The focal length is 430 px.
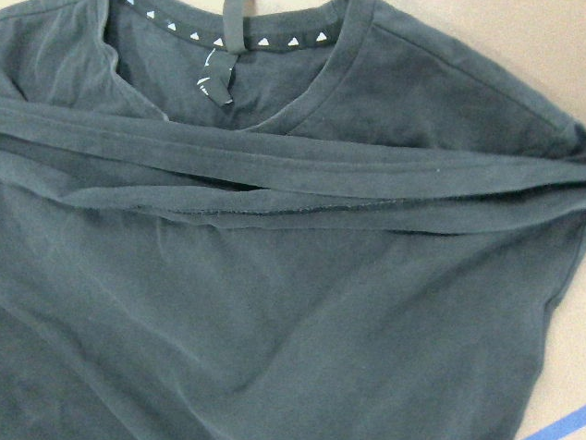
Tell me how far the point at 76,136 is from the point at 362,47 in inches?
8.53

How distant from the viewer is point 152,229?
0.316 metres

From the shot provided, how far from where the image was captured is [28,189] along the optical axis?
13.03 inches

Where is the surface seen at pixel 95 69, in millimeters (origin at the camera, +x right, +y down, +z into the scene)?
(-151, -115, 326)

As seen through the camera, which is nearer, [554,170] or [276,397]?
[554,170]

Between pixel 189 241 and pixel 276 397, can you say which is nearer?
pixel 276 397

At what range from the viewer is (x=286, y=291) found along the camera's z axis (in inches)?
11.26

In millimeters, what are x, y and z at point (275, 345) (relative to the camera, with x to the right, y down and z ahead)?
(-12, 85, 290)

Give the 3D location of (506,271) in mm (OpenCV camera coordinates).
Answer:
(127, 31, 254)

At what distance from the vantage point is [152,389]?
32.4 cm

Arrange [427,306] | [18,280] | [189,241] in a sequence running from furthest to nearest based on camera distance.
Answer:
1. [18,280]
2. [189,241]
3. [427,306]

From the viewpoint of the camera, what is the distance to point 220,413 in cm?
30.0

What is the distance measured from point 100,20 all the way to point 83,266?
185 mm

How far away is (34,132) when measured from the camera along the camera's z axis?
0.329 m

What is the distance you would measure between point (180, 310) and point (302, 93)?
0.172m

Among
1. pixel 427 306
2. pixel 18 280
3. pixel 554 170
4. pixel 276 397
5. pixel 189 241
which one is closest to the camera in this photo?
pixel 554 170

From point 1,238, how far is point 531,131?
392 mm

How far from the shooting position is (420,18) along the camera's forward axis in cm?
25.7

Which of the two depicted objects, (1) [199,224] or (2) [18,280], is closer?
(1) [199,224]

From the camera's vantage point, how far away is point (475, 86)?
25.2cm

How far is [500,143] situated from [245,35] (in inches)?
6.97

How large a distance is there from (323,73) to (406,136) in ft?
0.215

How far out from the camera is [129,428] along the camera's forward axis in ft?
1.055
